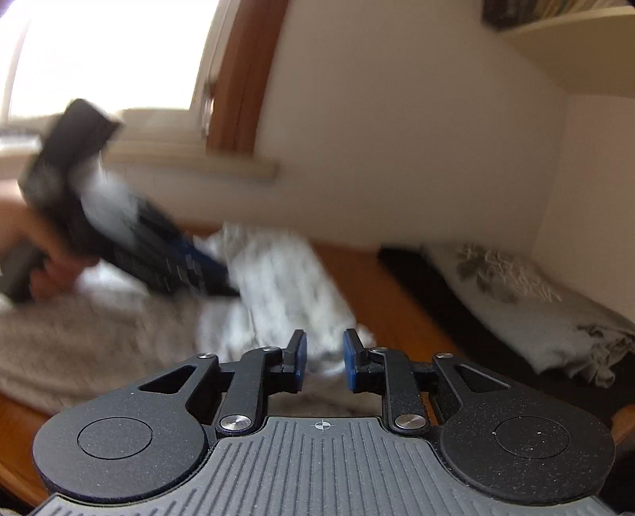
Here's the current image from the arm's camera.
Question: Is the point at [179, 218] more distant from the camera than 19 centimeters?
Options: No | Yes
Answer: Yes

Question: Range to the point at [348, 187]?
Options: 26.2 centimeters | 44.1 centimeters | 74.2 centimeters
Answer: 44.1 centimeters

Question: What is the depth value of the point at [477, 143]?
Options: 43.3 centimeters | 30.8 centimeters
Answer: 43.3 centimeters

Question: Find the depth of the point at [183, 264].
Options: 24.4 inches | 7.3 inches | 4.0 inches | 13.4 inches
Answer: 7.3 inches

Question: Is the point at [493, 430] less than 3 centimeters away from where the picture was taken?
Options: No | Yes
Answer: No

